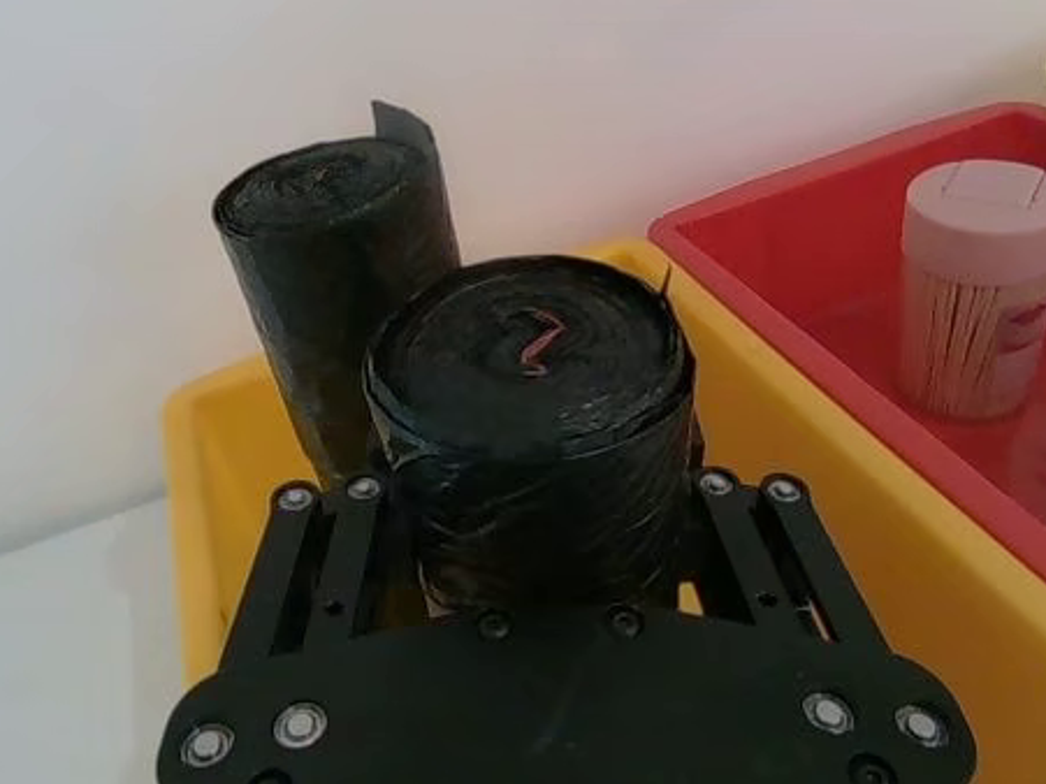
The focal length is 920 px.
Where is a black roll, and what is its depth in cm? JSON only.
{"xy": [337, 230], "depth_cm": 17.7}
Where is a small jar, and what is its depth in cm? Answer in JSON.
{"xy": [986, 223], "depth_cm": 28.6}
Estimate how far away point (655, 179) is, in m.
0.40
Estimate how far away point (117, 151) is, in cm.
31.5
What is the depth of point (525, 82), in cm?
35.5
